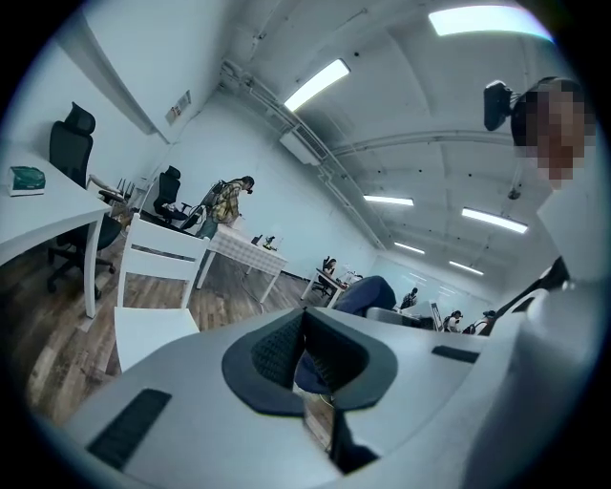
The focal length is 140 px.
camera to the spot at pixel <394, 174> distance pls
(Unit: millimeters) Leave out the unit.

2931

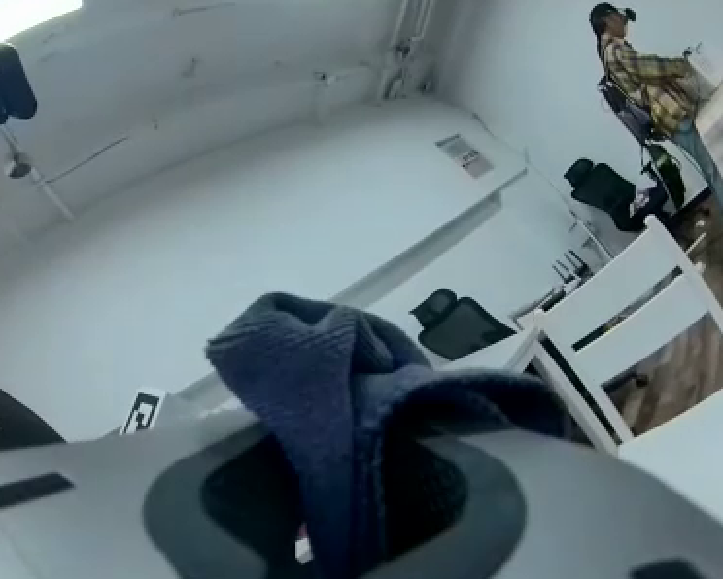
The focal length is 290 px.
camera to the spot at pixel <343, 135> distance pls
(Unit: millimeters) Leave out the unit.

2405

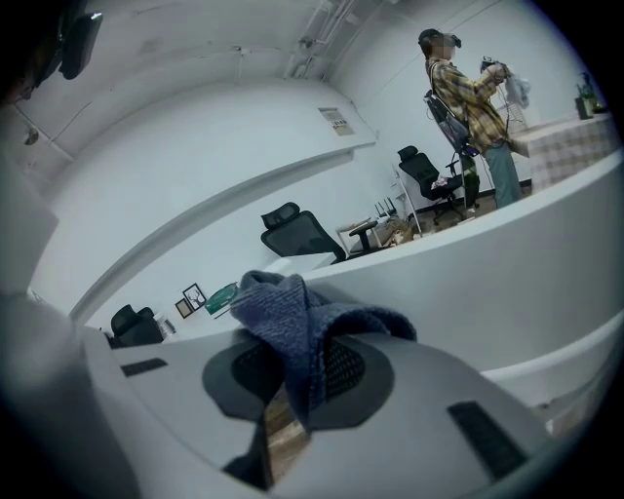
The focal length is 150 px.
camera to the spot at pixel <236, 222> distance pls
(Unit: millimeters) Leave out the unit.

1251

